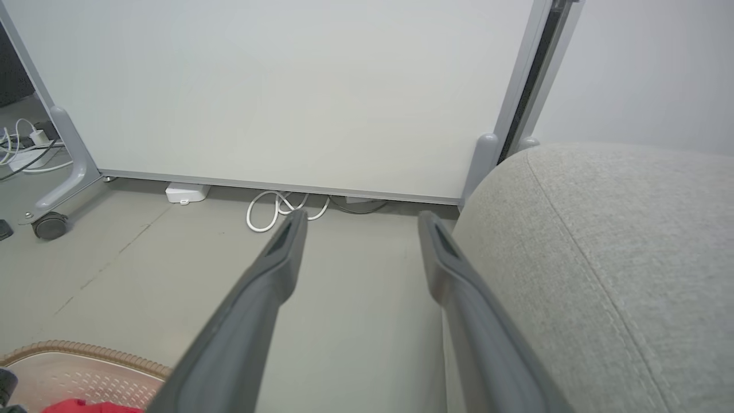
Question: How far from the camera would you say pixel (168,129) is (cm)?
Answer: ~62.0 centimetres

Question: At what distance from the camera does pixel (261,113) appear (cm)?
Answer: ~57.6 centimetres

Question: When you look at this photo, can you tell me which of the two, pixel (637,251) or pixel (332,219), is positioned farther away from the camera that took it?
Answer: pixel (332,219)

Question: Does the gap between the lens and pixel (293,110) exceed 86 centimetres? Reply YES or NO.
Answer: NO

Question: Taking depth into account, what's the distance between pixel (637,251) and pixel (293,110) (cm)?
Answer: ~55.4 centimetres

